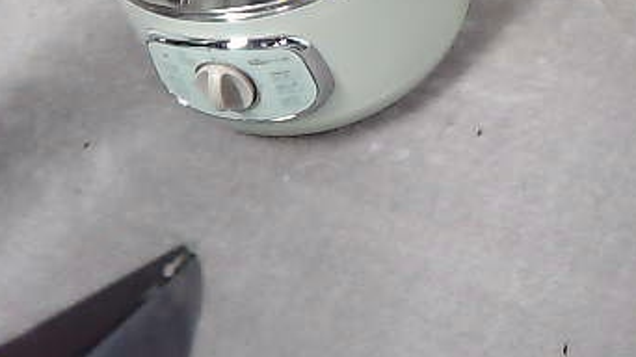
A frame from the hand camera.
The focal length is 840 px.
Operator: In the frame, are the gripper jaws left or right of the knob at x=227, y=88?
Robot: right
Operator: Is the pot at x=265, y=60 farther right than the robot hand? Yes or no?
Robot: no
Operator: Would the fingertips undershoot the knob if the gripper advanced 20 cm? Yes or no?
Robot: yes
